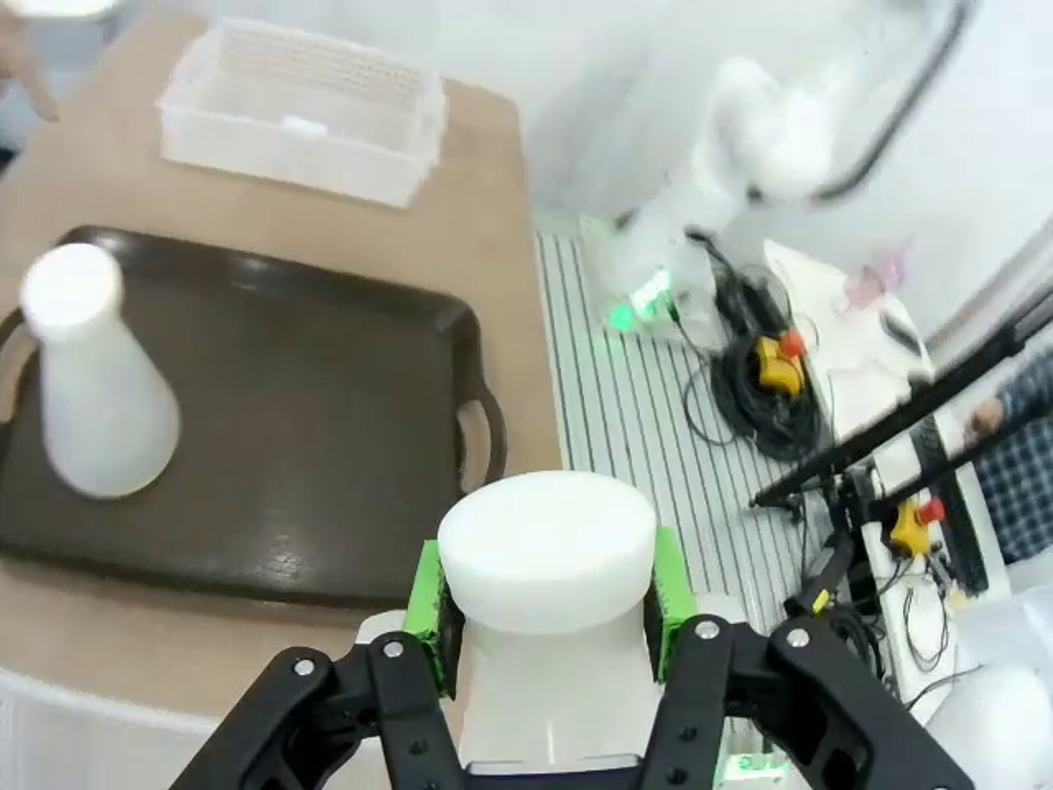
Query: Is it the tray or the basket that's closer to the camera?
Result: The tray.
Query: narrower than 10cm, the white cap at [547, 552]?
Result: Yes.
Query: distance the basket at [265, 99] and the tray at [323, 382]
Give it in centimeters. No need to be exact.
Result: 40cm.
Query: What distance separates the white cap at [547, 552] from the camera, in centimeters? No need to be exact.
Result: 12cm.
